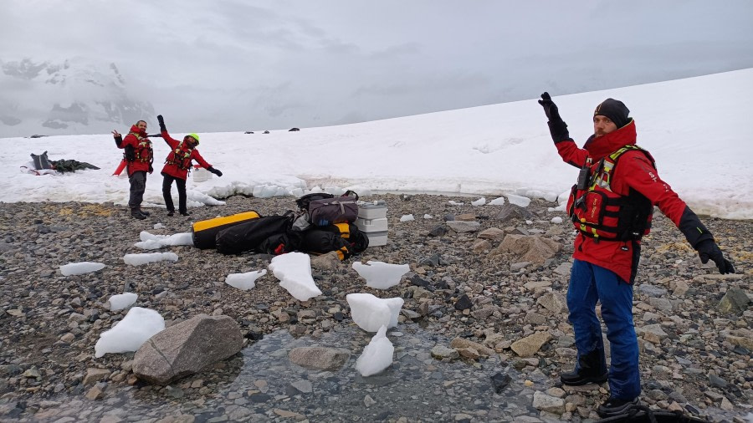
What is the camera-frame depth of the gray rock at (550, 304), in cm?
454.3
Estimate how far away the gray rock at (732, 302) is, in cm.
435.5
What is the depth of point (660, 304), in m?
4.574
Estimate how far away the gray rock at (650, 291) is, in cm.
497.7
